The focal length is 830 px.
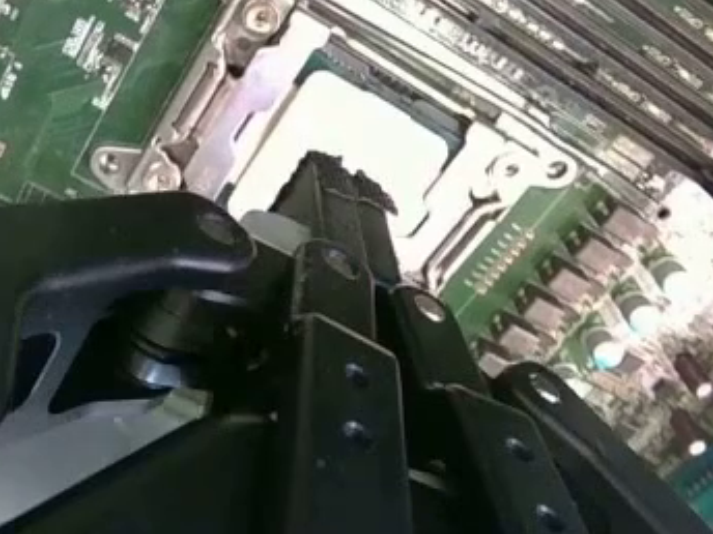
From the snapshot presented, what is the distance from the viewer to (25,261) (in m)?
0.084

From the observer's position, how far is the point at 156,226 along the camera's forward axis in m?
0.102

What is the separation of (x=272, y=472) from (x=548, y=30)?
5.51 inches

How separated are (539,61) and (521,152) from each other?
22 millimetres

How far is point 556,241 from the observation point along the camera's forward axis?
21.8 centimetres

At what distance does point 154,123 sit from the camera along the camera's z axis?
0.191m

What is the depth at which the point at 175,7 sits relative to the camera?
17.8cm

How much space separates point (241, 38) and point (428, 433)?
0.358 ft

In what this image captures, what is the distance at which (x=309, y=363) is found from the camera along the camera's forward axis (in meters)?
0.090

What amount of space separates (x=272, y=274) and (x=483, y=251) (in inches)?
4.33

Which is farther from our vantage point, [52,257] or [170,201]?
[170,201]

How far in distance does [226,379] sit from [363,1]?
0.102 m

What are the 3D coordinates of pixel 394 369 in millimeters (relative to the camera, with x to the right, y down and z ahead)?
(4, 12, 98)

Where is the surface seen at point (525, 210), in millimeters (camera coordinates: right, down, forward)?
(42, -15, 213)

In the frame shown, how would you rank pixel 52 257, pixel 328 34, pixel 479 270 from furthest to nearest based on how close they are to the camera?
pixel 479 270
pixel 328 34
pixel 52 257

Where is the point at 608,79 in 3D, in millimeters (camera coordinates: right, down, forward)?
(58, -43, 195)

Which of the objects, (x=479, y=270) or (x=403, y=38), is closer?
(x=403, y=38)

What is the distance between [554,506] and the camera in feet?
0.290

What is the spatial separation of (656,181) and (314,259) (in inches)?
4.86

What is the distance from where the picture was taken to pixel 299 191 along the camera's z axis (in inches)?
5.95

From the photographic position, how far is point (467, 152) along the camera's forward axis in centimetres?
19.5

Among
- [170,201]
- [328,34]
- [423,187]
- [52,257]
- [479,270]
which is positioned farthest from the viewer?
[479,270]

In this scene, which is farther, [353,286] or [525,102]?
[525,102]
